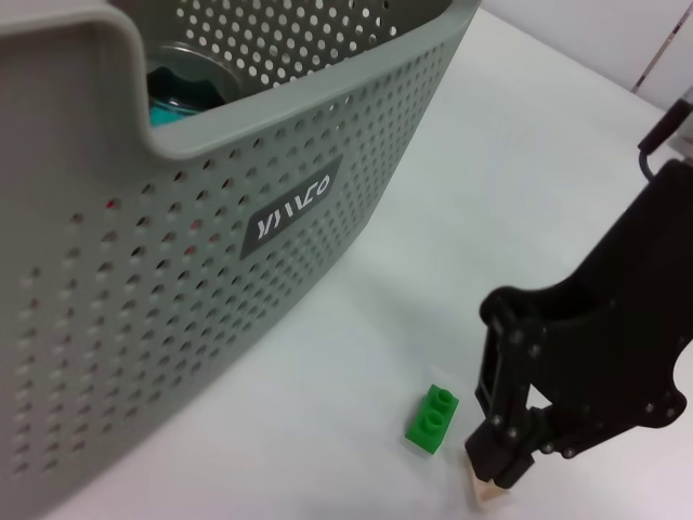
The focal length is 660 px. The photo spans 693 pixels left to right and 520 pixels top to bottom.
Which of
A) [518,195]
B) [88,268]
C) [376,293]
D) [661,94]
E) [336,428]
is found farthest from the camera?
[661,94]

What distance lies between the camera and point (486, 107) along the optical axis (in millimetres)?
601

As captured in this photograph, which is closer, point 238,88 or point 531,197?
point 238,88

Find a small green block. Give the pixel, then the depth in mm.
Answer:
[433,417], 308 mm

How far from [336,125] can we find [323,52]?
0.634 ft

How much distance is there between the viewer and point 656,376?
22.0cm

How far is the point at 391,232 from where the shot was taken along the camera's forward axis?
0.414 meters

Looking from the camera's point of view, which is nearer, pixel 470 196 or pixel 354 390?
pixel 354 390

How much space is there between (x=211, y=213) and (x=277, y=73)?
0.258 metres

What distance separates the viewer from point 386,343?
344mm

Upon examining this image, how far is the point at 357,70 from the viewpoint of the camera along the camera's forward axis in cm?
20.1

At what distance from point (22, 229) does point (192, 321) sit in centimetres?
9.5

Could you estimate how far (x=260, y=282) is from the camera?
254 millimetres

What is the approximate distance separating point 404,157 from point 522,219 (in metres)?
0.096

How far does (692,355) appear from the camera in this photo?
1.386ft

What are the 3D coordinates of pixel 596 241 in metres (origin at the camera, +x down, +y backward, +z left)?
(-0.017, -0.489, -0.189)

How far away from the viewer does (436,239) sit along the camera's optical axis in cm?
42.4

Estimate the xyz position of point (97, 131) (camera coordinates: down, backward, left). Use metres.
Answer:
(-0.025, -0.126, 0.046)
